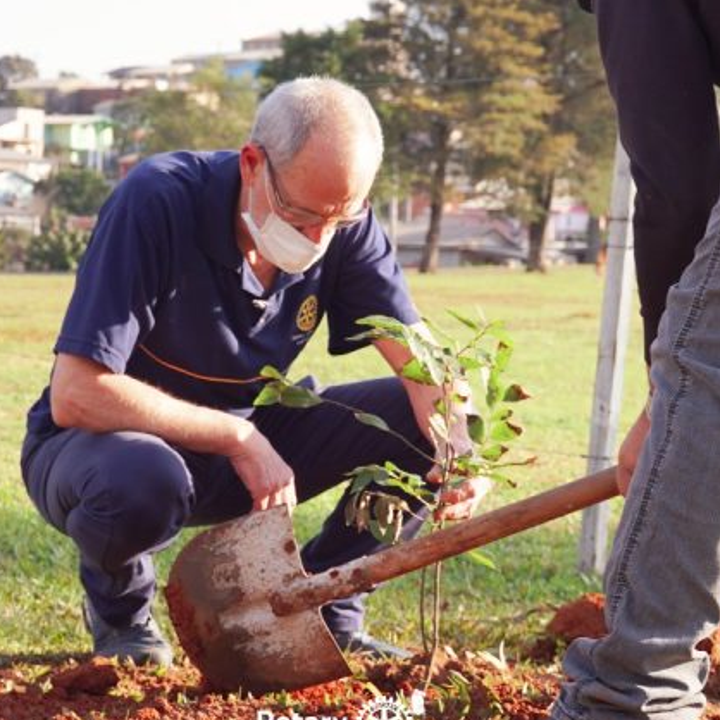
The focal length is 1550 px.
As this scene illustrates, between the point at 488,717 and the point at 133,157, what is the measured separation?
5761cm

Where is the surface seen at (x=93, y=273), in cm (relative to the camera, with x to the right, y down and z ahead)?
(-61, -20, 354)

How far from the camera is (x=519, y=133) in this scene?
48.9 m

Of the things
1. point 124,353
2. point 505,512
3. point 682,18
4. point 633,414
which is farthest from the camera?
point 633,414

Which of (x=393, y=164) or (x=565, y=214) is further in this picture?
(x=565, y=214)

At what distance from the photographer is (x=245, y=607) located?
3.31 metres

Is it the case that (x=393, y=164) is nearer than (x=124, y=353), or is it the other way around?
(x=124, y=353)

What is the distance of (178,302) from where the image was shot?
147 inches

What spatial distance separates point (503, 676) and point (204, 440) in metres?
0.85

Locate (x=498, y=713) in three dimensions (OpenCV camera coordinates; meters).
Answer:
(0.27, 0.70, 3.10)

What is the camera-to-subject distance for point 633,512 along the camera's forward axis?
2403 mm

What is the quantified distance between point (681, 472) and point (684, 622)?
0.77 feet

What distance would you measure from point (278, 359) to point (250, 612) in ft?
2.71

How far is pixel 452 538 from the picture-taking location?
9.93ft

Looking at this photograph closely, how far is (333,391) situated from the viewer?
163 inches

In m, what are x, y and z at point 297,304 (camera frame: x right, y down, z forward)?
(-0.16, -0.14, 3.90)

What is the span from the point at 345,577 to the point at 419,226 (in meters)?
66.6

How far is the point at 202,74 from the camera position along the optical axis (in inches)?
2162

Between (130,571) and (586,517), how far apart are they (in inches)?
83.3

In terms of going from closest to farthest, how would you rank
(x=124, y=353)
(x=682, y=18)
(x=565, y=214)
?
(x=682, y=18) → (x=124, y=353) → (x=565, y=214)

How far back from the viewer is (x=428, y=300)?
31.0m

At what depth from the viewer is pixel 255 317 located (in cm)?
384
